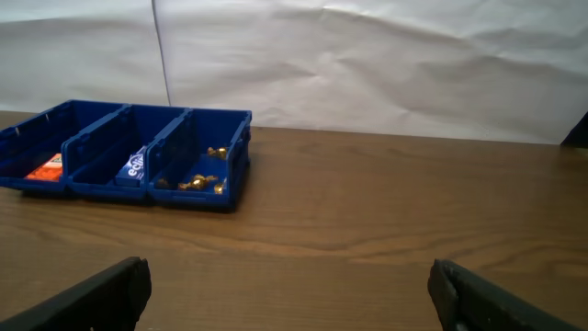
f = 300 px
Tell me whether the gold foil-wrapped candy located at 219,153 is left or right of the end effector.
left
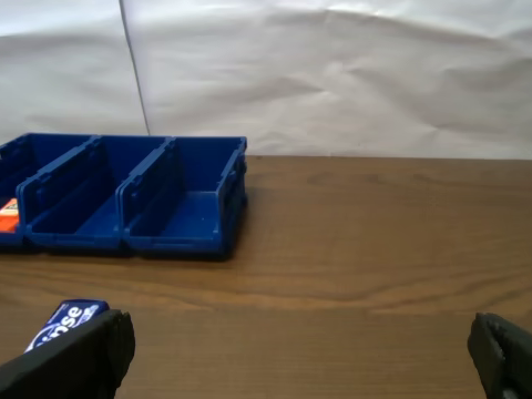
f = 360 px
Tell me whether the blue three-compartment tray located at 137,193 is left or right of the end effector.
left
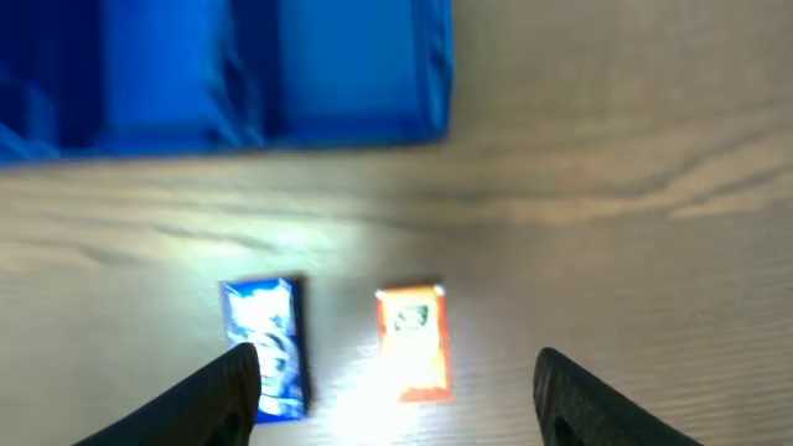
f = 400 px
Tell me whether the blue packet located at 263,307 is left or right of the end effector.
left
